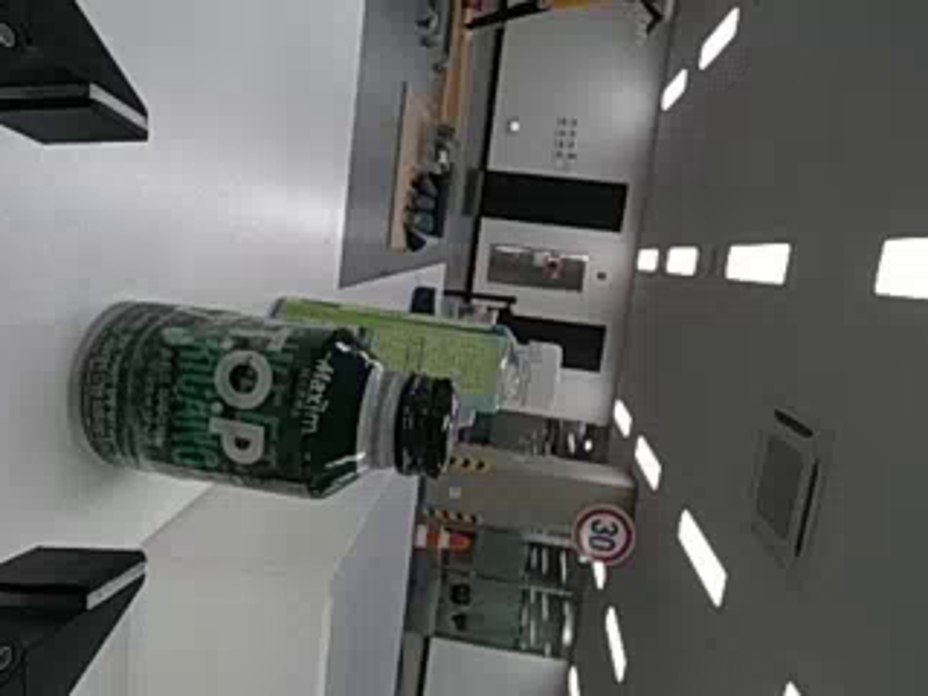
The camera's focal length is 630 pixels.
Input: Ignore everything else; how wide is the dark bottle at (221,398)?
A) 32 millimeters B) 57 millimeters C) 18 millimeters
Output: B
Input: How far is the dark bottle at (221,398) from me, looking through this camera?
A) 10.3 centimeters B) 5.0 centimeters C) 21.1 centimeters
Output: C
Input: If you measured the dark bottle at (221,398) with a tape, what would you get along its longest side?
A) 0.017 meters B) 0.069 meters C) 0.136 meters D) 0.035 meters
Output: C
